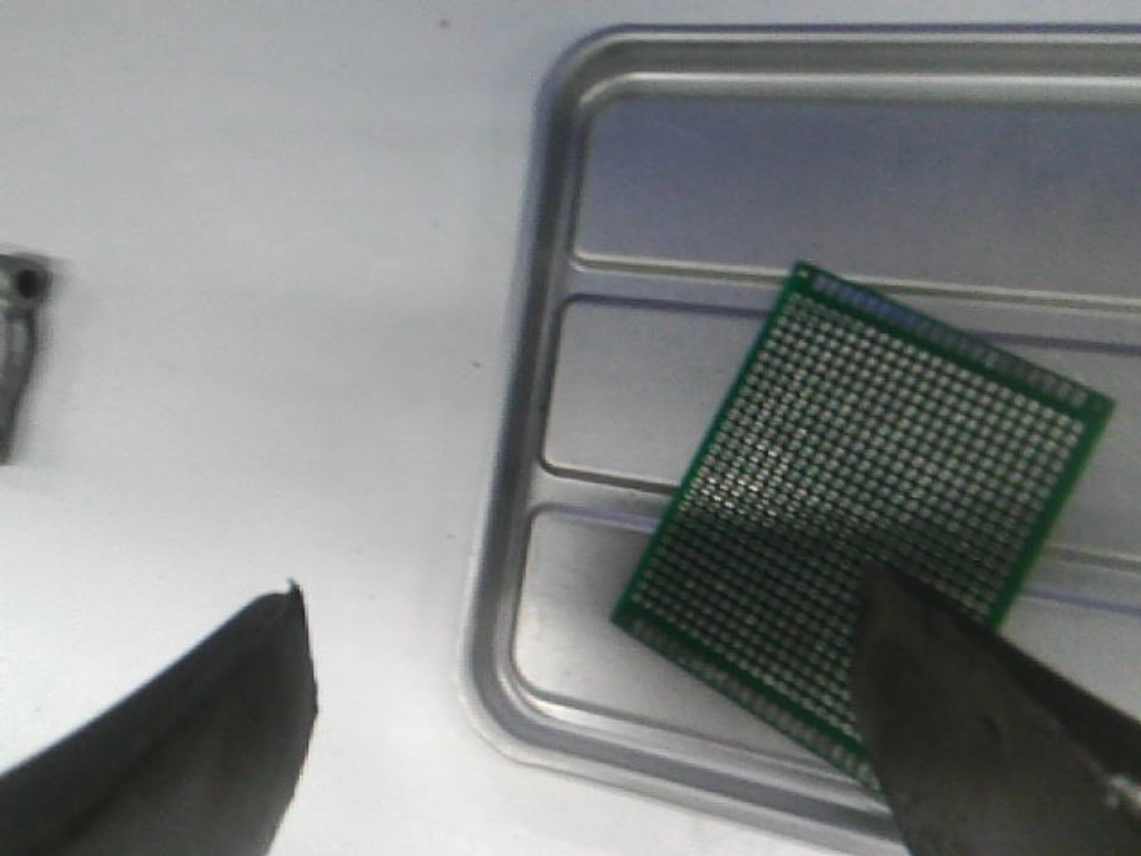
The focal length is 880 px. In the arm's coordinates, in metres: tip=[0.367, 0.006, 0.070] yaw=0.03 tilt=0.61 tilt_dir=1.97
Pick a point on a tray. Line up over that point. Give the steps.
Tray: pixel (537, 375)
Where the gripper would land: (660, 628)
Offset right in the image ≈ -0.023 m
Offset up in the image ≈ 0.053 m
Image right, in the arm's axes = (cos(yaw), sin(yaw)) = (cos(0.03), sin(0.03)) = (1.000, 0.030)
Image up, in the arm's axes = (-sin(yaw), cos(yaw)) = (-0.030, 1.000)
Move = offset right × image right + offset up × image up = -0.023 × (1.000, 0.030) + 0.053 × (-0.030, 1.000) = (-0.025, 0.052) m
Target = tip + move = (0.367, 0.006) + (-0.025, 0.052) = (0.342, 0.058) m
Length of the move = √((-0.025)² + 0.052²) = 0.058 m
Lined up before moving (within 0.02 m)? 0.058 ≥ 0.02, so no
